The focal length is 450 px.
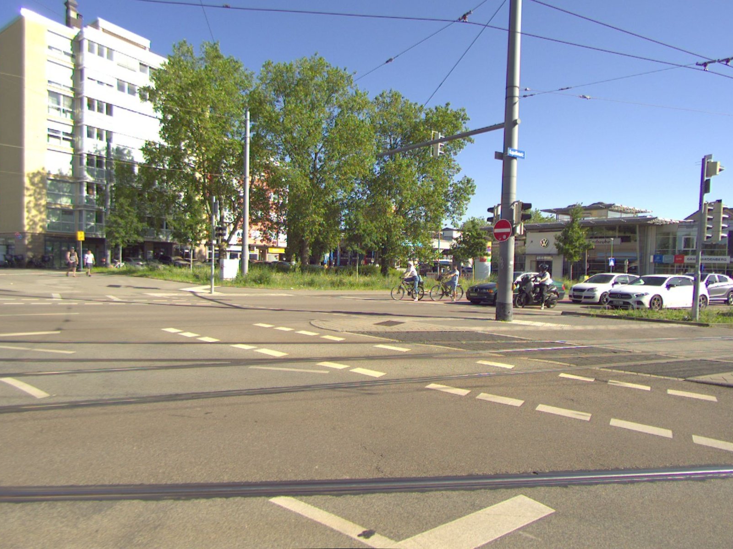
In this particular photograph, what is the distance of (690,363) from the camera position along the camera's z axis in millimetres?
8020

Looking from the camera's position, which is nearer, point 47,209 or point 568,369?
point 568,369

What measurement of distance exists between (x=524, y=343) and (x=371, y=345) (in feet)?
11.0

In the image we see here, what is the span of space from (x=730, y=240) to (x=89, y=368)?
196 ft

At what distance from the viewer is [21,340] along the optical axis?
7888 mm

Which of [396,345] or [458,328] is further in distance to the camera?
[458,328]

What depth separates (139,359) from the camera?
6.75 m

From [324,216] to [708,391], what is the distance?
3981 centimetres

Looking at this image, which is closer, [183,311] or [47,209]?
[183,311]

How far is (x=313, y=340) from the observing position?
8891 mm

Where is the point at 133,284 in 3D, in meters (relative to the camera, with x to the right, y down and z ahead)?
(-12.83, 0.54, 24.37)

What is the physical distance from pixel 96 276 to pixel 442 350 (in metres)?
28.3

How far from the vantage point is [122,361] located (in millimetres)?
6696

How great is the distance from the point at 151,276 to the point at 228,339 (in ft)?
75.6

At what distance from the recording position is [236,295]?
70.1ft

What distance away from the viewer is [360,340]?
9123mm

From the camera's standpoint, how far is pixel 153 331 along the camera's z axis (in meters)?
9.32

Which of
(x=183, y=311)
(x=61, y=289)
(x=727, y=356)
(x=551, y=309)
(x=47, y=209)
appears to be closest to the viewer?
(x=727, y=356)

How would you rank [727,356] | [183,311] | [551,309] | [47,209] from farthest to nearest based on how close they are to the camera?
[47,209], [551,309], [183,311], [727,356]

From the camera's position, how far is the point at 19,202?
136 ft

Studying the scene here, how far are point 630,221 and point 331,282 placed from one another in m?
40.1

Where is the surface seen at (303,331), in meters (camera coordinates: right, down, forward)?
(-1.40, 1.20, 9.95)

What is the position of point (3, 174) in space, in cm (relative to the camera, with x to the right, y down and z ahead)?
(-3594, -953, 4351)
